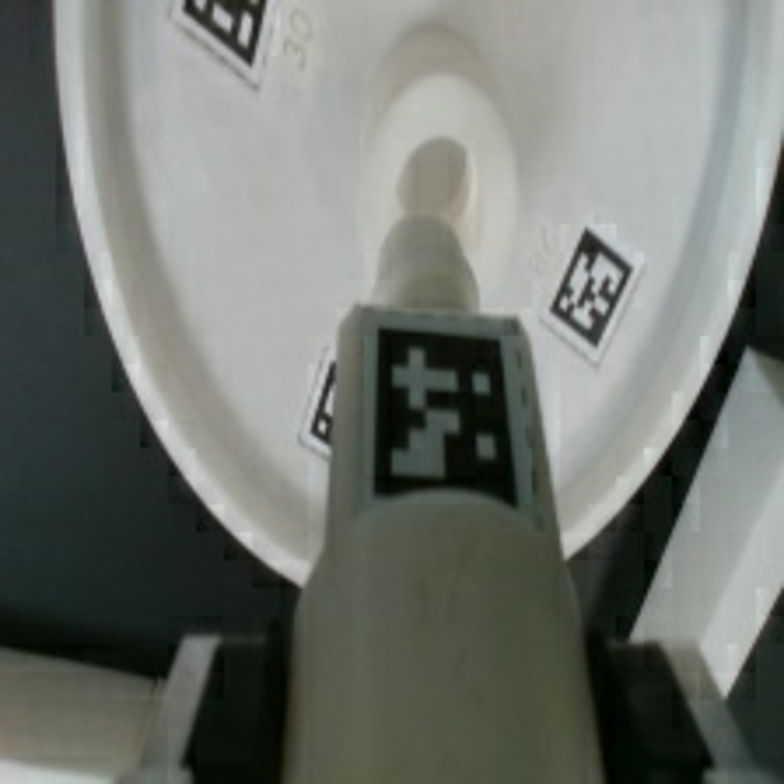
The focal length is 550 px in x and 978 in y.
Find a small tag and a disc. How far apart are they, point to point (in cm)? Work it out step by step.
Small tag: at (593, 292), depth ≈ 19.1 cm
Disc: at (239, 169), depth ≈ 17.2 cm
Gap in the image plane ≈ 11.8 cm
Depth gap = 19.1 − 17.2 = 1.9 cm
Total distance = √(gap in the image plane² + depth gap²) = √(11.8² + 1.9²) = 12.0 cm
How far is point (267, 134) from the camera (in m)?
0.169
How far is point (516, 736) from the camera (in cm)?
6.4
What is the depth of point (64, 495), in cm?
21.3
